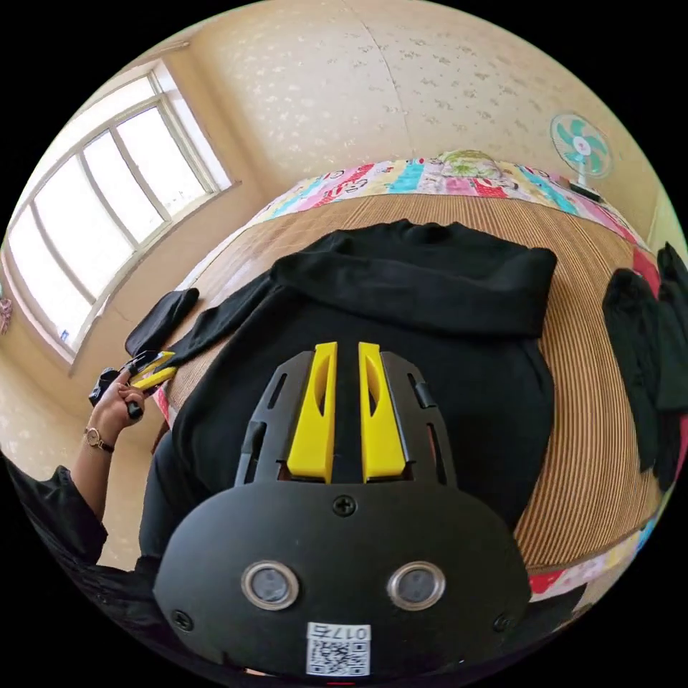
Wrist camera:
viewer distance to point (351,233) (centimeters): 47
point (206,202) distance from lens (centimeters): 113
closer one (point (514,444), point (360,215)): point (514,444)
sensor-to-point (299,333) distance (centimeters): 33
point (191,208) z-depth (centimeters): 111
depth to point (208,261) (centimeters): 89
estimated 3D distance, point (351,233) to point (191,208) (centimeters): 167
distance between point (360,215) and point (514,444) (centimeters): 70
